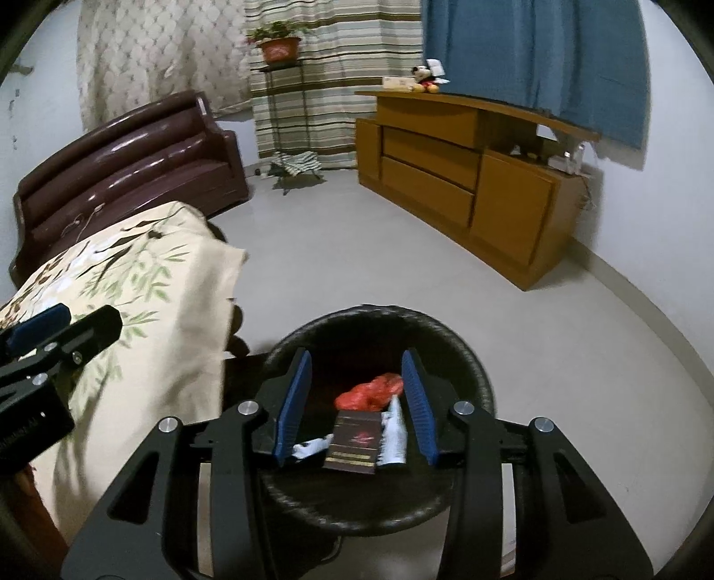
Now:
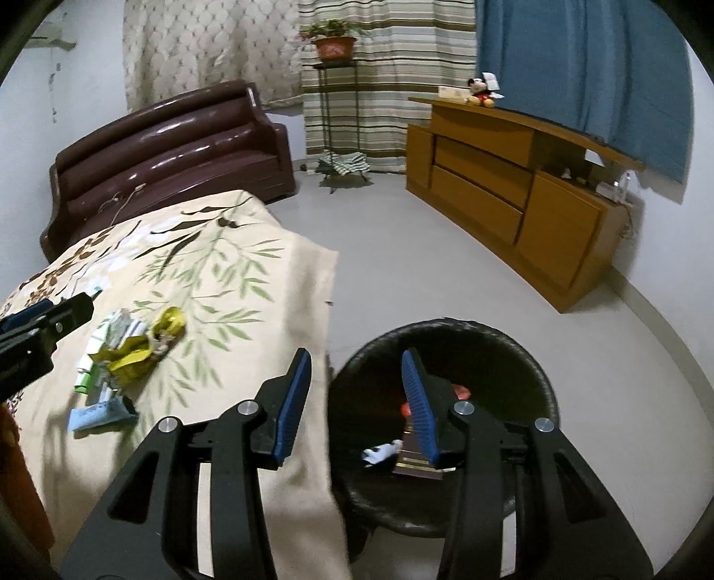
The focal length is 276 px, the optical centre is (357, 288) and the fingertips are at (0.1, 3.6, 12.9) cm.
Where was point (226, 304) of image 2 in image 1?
[135, 308]
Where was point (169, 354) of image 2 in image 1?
[93, 357]
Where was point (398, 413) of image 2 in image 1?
[331, 407]
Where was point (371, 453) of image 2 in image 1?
[300, 449]
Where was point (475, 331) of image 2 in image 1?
[394, 316]
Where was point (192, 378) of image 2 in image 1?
[105, 375]
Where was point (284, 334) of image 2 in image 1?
[174, 331]
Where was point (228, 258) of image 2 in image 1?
[145, 266]
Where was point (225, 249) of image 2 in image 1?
[145, 259]
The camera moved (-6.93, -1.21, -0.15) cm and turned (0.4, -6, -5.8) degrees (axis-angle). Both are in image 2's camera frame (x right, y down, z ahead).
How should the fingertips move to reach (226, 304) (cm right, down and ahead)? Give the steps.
Same point in image 1: (135, 308)
Lens distortion: too large to triangulate
Estimated depth ≈ 20.0 cm
Right of the camera ≈ -10.3 cm
Down from the camera ≈ 1.3 cm
From the fingertips = (right, down, depth) − fingertips = (-10.3, 1.3, 20.0) − (0.1, 3.6, 12.9) = (-10.4, -2.3, 7.1) cm
Between the fingers? no
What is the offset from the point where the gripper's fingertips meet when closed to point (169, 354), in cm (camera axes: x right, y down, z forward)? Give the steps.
Same point in image 1: (93, 357)
Lens distortion: too large to triangulate
Estimated depth ≈ 16.5 cm
Right of the camera ≈ -13.8 cm
Down from the camera ≈ 4.9 cm
From the fingertips = (right, down, depth) − fingertips = (-13.8, 4.9, 16.5) − (0.1, 3.6, 12.9) = (-13.9, 1.3, 3.6) cm
Between the fingers? no
